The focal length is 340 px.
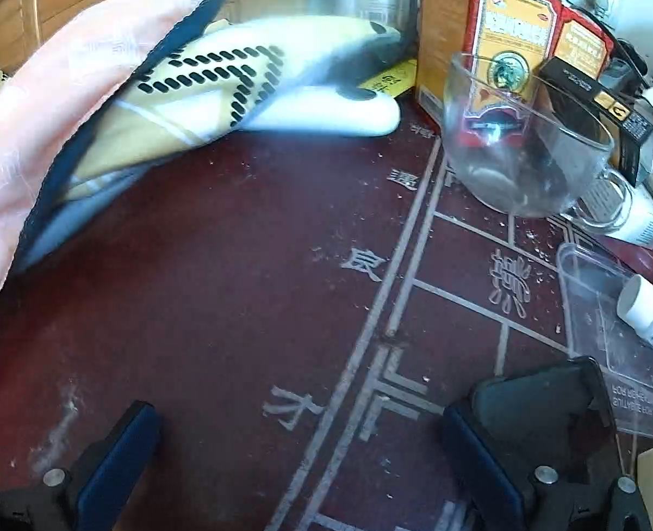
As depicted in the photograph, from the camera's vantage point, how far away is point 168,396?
10.9cm

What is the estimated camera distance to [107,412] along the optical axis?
10.2 centimetres

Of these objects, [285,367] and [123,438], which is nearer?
[123,438]

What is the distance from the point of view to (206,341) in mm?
125

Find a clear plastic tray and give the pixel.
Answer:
[613, 316]

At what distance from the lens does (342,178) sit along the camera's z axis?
0.641 ft

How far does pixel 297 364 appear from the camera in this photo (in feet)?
0.400

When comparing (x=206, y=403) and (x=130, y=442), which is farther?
(x=206, y=403)

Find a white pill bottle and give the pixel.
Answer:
[651,316]

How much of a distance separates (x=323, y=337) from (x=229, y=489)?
0.222 ft

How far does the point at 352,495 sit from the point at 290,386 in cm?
4.6

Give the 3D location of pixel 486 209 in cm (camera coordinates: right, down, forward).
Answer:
(9.9, -3.7, 19.0)

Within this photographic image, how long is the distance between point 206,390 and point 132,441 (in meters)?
0.042

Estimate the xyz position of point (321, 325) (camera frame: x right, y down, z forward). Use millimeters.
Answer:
(-2, 24, 133)

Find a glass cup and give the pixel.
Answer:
(526,149)

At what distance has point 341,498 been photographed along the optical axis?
92 millimetres

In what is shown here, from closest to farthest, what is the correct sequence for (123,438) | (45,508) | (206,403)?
(45,508) < (123,438) < (206,403)

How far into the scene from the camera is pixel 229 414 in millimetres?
108

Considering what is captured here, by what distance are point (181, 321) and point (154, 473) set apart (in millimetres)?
63

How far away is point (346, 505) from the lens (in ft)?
0.295
